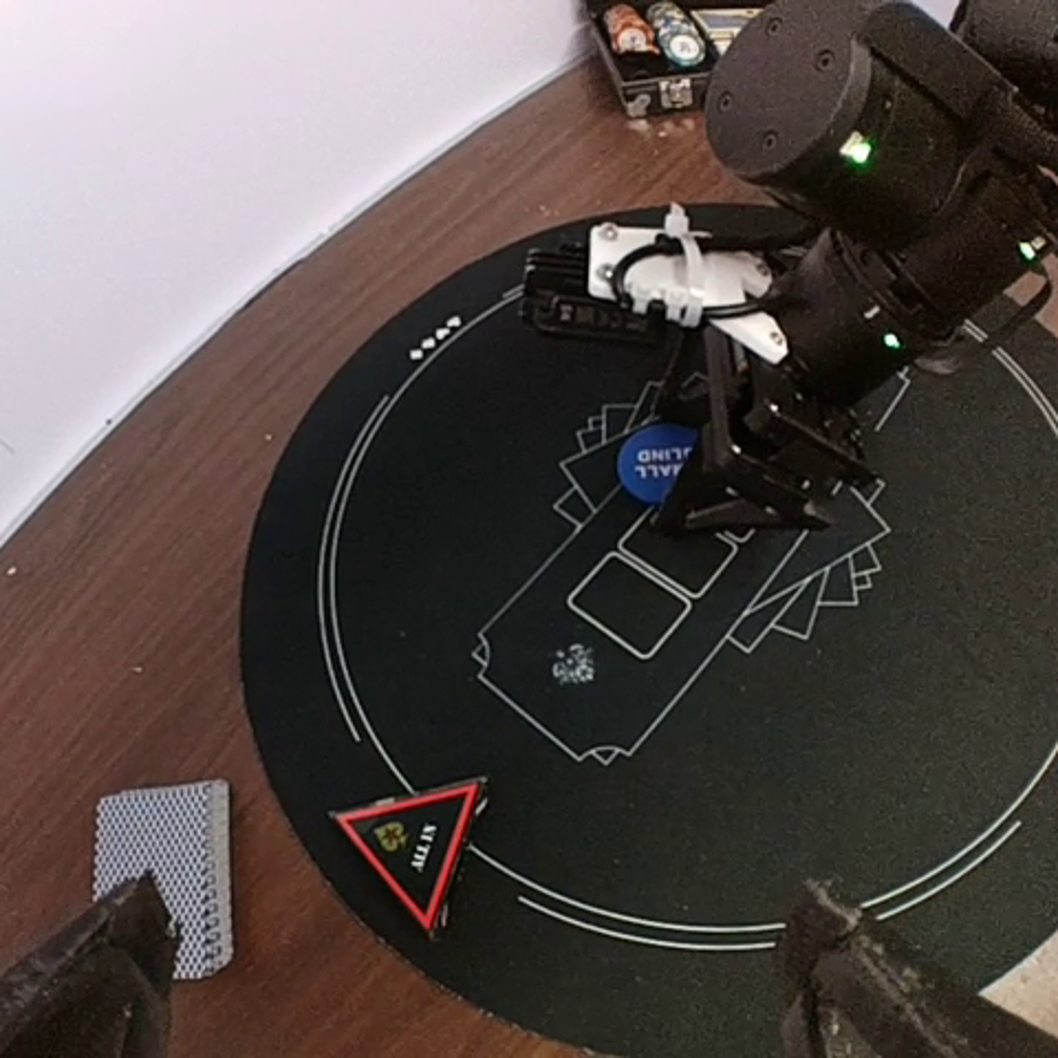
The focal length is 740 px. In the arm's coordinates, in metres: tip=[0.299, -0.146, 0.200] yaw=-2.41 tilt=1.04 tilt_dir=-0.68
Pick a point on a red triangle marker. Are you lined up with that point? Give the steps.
Red triangle marker: pixel (411, 838)
Going straight down, the gripper lands at: (604, 969)
Error right in the image ≈ -0.072 m
Error up in the image ≈ 0.053 m
Image right, in the arm's axes = (cos(yaw), sin(yaw)) = (cos(-2.41), sin(-2.41)) = (-0.744, -0.668)
Image up, in the arm's axes = (-sin(yaw), cos(yaw)) = (0.668, -0.744)
Move = error right × image right + error up × image up = -0.072 × (-0.744, -0.668) + 0.053 × (0.668, -0.744) = (0.089, 0.009) m
New position = tip + move = (0.299, -0.146) + (0.089, 0.009) = (0.388, -0.137) m
Distance to move = √(0.089² + 0.009²) = 0.089 m
Lined up (within 0.02 m)? 0.089 ≥ 0.02, so no
